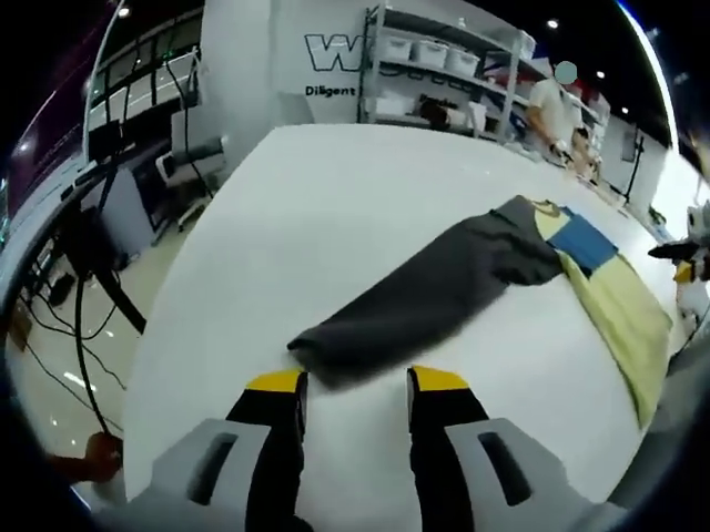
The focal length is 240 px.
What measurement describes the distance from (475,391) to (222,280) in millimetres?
215

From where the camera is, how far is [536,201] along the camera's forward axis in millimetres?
393

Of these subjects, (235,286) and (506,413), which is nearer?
(506,413)

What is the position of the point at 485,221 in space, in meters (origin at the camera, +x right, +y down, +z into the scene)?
(0.165, -0.059, 0.275)

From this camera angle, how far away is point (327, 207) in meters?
0.282

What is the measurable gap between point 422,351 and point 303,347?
0.253ft

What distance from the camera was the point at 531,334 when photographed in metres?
0.152

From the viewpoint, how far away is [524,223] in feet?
0.957

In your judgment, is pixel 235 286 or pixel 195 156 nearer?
pixel 235 286

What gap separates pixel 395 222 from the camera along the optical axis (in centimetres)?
26.5

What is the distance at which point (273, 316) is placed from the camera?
0.161 m

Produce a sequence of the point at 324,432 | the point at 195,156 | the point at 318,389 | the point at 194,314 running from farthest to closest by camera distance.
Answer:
1. the point at 195,156
2. the point at 194,314
3. the point at 318,389
4. the point at 324,432

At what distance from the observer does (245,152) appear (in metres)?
1.926

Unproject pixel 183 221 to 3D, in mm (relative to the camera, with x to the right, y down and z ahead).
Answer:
(-1431, -362, 1492)

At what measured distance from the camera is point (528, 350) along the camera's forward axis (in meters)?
0.141

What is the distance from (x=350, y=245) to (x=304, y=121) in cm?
189.8

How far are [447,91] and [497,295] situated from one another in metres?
3.075

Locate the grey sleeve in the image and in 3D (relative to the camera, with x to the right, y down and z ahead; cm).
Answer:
(427, 294), at (5.2, 2.2, 17.4)

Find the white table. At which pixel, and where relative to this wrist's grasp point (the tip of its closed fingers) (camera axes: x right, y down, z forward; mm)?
[333, 211], offset (-29, -116, 151)
